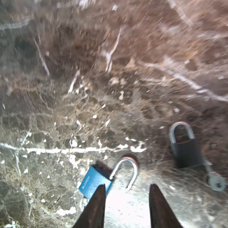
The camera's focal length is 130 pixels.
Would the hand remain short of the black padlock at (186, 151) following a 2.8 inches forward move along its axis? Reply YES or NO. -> NO
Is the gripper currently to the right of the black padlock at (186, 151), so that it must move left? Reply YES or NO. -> NO
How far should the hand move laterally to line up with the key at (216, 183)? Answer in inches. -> 4.2 inches right
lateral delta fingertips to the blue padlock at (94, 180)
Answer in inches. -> 1.6 inches left
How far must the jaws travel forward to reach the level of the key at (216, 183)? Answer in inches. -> 1.5 inches
